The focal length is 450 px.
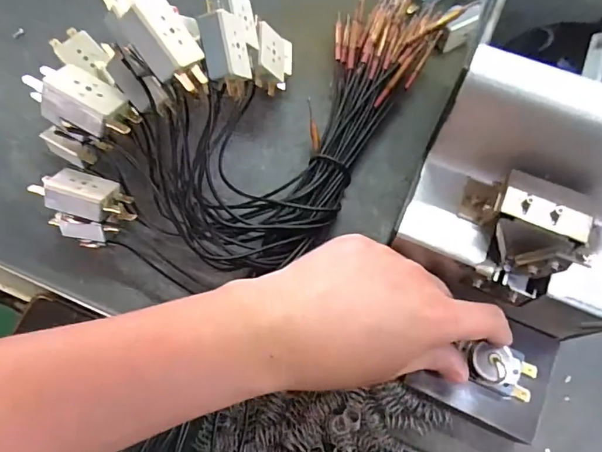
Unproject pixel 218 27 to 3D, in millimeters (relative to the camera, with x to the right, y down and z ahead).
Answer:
(-49, -118, 270)

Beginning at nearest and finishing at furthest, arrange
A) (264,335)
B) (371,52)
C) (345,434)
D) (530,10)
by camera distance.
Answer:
(264,335) → (530,10) → (345,434) → (371,52)

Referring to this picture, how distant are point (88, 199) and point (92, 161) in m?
0.061

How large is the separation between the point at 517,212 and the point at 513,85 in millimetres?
63

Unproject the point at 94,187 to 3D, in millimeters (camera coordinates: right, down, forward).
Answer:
(-135, -25, 296)

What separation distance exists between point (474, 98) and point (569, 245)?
0.089m

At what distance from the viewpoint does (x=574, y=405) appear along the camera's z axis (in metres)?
0.295

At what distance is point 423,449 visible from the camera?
28.7 cm

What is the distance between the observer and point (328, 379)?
0.681 feet

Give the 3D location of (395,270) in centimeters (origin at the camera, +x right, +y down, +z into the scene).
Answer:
(4.8, 2.3, 23.2)

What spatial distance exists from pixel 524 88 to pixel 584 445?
232mm

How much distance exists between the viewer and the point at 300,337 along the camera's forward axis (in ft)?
0.671

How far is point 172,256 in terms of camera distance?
339mm

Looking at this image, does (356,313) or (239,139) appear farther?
(239,139)

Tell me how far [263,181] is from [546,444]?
26.2cm

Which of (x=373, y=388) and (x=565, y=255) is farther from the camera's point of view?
(x=373, y=388)

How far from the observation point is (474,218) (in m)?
0.256

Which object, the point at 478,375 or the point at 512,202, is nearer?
the point at 512,202

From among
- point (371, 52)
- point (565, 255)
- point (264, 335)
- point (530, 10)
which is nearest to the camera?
point (264, 335)

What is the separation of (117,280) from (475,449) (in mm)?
271

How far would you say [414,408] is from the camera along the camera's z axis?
287 mm

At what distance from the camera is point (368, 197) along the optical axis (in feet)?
1.175

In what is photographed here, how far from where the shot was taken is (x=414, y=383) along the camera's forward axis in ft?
0.911
